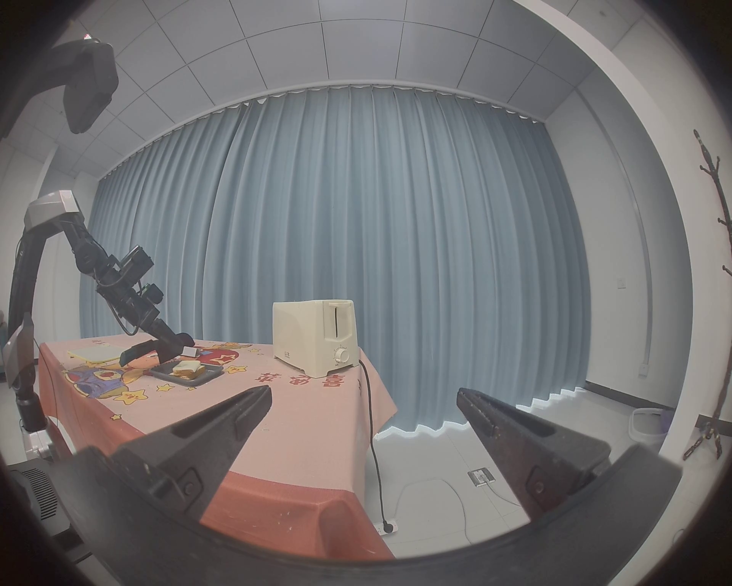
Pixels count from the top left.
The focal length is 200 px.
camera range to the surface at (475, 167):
127 centimetres.
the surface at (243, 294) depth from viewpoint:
125 centimetres.
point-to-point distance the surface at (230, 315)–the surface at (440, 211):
159 centimetres.
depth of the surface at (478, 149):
128 centimetres.
